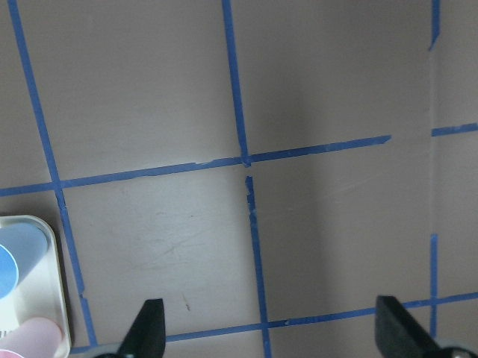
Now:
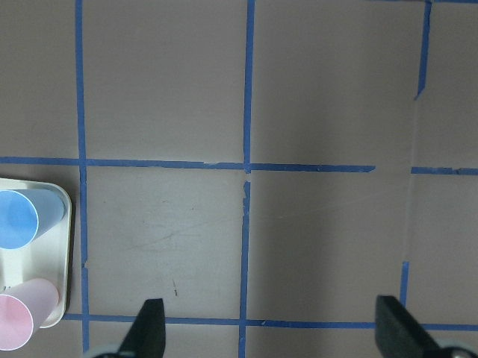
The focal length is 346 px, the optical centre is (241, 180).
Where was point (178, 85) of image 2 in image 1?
[150, 77]
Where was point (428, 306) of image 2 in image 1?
[462, 277]
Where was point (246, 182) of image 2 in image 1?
[247, 177]
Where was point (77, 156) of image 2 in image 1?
[49, 180]
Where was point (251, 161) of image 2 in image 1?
[249, 152]
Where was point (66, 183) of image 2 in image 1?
[43, 211]
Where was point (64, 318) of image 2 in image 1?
[72, 353]
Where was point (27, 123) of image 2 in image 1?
out of view
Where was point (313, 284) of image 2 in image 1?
[336, 275]
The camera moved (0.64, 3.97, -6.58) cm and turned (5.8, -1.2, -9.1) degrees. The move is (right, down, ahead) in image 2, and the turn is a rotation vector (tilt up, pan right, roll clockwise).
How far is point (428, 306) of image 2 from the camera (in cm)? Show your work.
Match in image 1: (462, 277)
Lens distortion: small
With the camera's turn undone = (462, 277) rotated by (-5.8, 1.2, 9.1) degrees = (459, 354)
Disparity in y = 354 − 306 = 48 px
Pixels from centre = 354 − 180 = 174 px
Depth = (focal length × move down − pixels from centre × move ahead) / disparity = (346 × 3.97 − 174 × (-6.58)) / 48 = (1373.62 − (-1144.92)) / 48 = 2518.54 / 48 = 52.5 cm
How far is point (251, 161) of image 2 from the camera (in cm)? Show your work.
Match in image 1: (249, 152)
Lens distortion: small
With the camera's turn undone = (249, 152) rotated by (-5.8, 1.2, 9.1) degrees = (258, 189)
Disparity in y = 189 − 161 = 28 px
Pixels from centre = 189 − 180 = 9 px
Depth = (focal length × move down − pixels from centre × move ahead) / disparity = (346 × 3.97 − 9 × (-6.58)) / 28 = (1373.62 − (-59.22)) / 28 = 1432.84 / 28 = 51.2 cm
